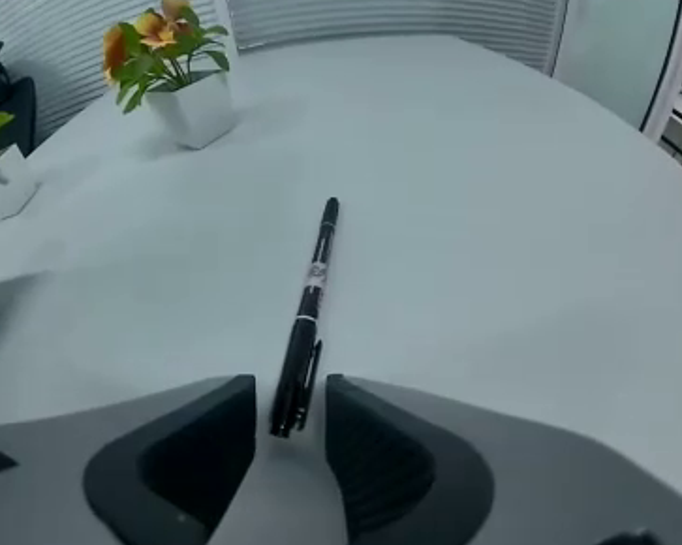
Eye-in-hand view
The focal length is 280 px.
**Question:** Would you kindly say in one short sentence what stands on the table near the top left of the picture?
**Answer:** It is a white pot holding orange and yellow flowers with green leaves.

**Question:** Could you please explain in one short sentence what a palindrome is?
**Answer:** A palindrome is a word or phrase that reads the same forwards and backwards.

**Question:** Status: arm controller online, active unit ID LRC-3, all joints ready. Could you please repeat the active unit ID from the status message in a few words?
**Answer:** LRC-3

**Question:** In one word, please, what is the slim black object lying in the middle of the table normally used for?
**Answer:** Writing

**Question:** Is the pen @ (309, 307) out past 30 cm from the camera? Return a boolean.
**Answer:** false

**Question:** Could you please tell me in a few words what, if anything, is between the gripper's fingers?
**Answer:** A black pen

